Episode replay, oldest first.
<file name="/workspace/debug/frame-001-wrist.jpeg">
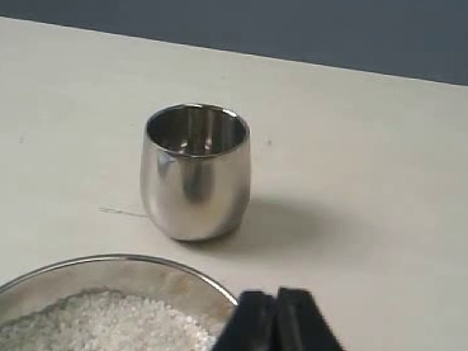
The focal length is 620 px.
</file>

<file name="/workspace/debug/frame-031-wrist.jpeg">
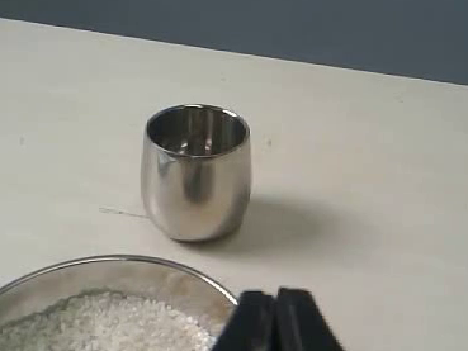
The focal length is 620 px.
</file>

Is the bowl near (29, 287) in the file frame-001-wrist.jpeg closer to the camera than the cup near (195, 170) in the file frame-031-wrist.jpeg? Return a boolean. True
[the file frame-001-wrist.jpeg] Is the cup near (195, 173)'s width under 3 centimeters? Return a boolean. False
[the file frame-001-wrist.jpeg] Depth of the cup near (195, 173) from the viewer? About 37.8 centimeters.
